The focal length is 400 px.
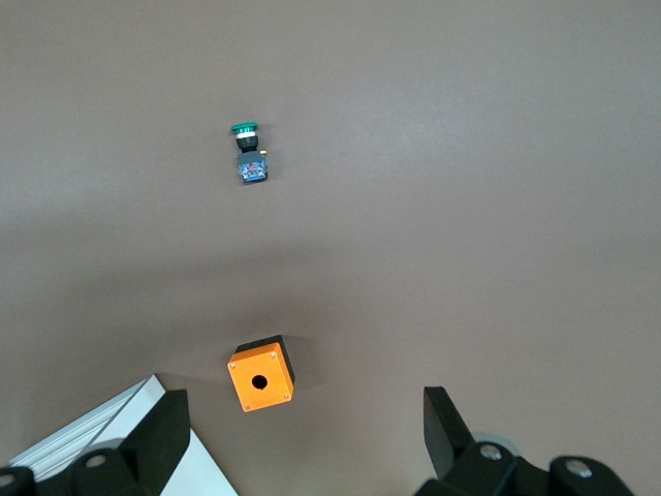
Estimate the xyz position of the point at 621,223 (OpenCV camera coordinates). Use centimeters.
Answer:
(42.8, -3.8, 58.7)

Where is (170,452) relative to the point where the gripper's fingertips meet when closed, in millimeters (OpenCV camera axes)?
(-44, 8, -30)

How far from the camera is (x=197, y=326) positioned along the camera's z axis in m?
0.613

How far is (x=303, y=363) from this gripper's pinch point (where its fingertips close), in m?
0.476

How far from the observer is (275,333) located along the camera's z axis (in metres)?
0.615

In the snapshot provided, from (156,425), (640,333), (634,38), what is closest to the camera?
(156,425)

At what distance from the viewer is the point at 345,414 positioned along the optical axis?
640mm

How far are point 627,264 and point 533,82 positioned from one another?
0.307 meters

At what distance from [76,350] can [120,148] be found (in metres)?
0.321

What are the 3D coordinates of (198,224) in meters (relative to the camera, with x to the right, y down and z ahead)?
(-0.197, -0.037, 0.587)

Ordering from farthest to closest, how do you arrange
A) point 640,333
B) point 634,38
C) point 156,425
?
1. point 640,333
2. point 634,38
3. point 156,425

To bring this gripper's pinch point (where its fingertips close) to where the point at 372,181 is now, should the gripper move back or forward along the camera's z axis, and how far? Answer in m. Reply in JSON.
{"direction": "forward", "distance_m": 0.413}

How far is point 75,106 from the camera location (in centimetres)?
55.9

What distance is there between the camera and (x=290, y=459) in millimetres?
653

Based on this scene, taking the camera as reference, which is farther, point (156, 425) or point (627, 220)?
point (627, 220)

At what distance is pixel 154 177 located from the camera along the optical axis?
57.5cm

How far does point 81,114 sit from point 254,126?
0.822 ft

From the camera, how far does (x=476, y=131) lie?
1.855 ft

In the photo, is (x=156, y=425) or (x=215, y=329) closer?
(x=156, y=425)

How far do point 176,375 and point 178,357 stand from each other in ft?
0.104

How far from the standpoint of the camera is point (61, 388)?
62.7 centimetres

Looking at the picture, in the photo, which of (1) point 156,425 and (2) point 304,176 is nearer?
(1) point 156,425

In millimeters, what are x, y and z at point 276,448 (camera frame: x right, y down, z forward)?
(-92, 326, 650)

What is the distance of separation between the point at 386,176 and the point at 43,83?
49.8 centimetres

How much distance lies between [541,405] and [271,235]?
1.667 ft

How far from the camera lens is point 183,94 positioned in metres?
0.556

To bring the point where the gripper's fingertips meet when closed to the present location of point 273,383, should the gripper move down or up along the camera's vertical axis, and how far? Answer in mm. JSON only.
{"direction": "down", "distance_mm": 129}
